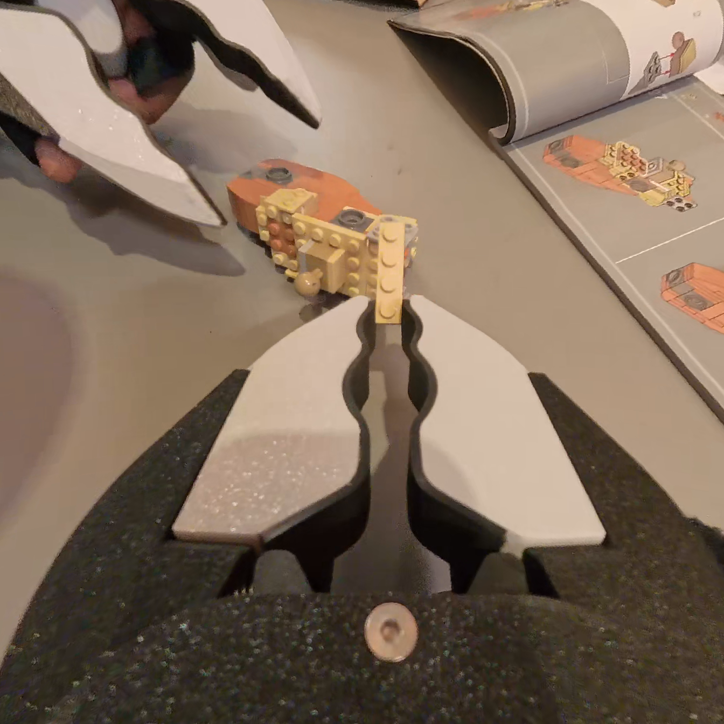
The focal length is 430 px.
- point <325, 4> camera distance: 12 inches
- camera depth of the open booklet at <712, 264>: 7 inches
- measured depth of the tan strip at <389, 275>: 5 inches
